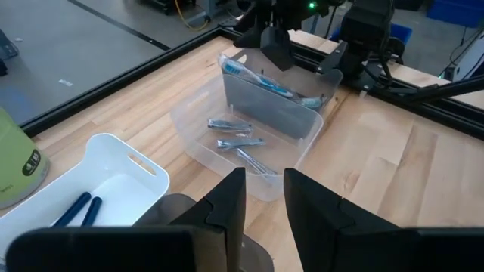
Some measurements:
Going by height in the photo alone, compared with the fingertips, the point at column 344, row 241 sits lower.
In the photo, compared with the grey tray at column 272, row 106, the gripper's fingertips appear lower.
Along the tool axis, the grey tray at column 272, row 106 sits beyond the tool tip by 31 cm.
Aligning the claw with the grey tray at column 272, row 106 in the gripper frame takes 4 cm right and 4 cm down.
